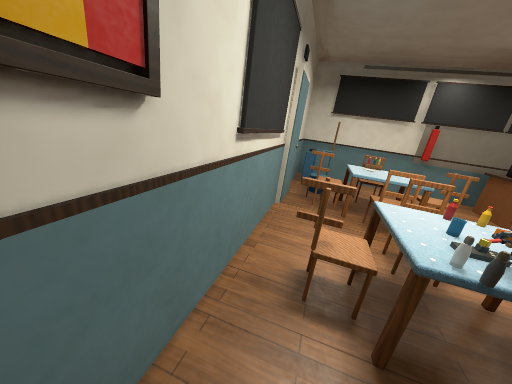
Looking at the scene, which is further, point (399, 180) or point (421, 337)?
point (399, 180)

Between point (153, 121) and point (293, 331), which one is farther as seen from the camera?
point (293, 331)

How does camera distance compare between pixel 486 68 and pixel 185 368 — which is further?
pixel 486 68

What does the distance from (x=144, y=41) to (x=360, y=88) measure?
5931mm

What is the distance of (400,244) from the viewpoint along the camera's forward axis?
1223 millimetres

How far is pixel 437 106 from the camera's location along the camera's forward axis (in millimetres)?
4838

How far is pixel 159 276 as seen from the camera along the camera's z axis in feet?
3.28

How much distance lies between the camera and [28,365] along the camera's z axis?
21.63 inches

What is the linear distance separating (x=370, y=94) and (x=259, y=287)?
559.6cm

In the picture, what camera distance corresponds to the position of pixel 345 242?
5.491 feet

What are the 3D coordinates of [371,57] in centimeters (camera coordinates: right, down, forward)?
(270.1, -314.5, 475.3)

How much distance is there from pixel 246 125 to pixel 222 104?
1.089 ft

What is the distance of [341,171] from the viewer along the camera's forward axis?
5965 millimetres

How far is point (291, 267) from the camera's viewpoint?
6.650 feet

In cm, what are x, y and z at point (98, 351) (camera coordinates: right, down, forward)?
(-58.6, 59.3, 75.6)

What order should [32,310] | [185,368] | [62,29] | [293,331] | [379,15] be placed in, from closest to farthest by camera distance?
[62,29] < [32,310] < [185,368] < [293,331] < [379,15]

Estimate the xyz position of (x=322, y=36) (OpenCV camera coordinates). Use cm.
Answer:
(132.2, -309.2, 404.3)

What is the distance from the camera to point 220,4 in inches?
39.66

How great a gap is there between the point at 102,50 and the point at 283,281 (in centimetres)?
186.8

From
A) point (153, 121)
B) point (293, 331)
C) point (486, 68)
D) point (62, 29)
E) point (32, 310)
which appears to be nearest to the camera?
point (62, 29)

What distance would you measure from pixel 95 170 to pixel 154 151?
0.24 metres

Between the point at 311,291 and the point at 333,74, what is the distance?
222.53 inches

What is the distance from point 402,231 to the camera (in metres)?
1.35
